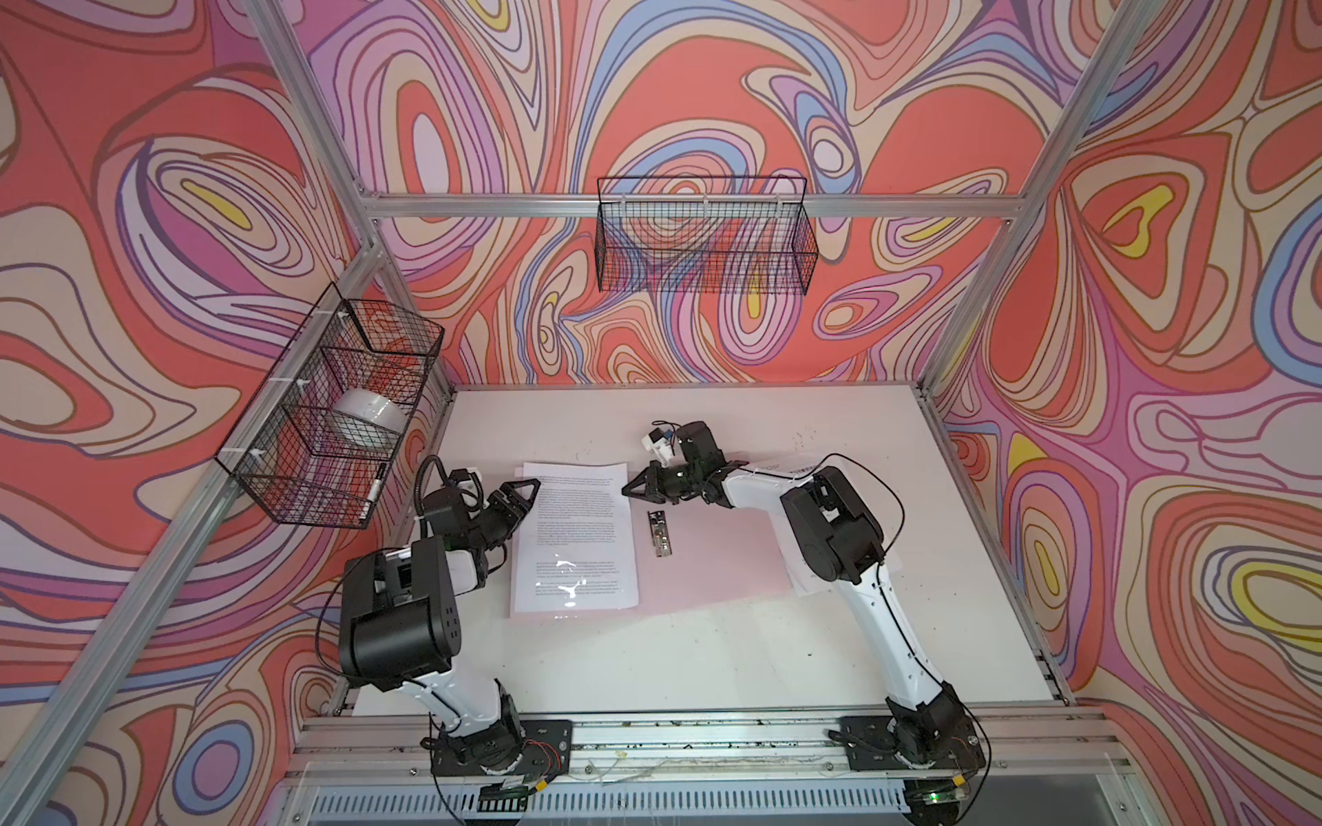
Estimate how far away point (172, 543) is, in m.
0.557
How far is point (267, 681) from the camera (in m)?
0.697
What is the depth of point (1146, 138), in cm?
71.3
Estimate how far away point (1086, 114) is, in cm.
80.3
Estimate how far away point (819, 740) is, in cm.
76.3
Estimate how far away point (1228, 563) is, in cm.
60.4
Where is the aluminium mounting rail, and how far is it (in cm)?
(329, 748), 75.5 cm
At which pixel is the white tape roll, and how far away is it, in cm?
(370, 418), 74.7 cm
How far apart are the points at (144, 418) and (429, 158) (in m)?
0.585
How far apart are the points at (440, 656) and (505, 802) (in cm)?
41.0
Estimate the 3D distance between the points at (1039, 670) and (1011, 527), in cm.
27.0
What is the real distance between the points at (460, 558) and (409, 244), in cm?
64.8
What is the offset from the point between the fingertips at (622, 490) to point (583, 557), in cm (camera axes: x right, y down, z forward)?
-6.2, 11.1, -10.1
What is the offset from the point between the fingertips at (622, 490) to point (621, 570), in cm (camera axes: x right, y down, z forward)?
0.7, 13.2, -10.6
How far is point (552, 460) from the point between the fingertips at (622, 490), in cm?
17.7
